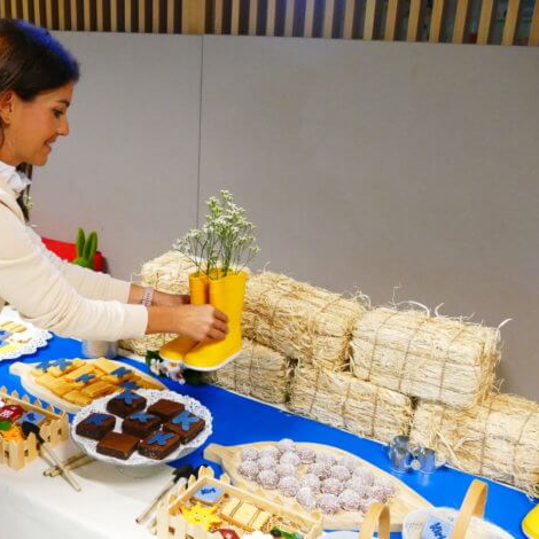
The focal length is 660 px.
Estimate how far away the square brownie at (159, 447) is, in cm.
158.7
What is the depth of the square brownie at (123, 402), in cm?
179.4
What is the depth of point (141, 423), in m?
1.668
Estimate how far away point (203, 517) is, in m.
1.416
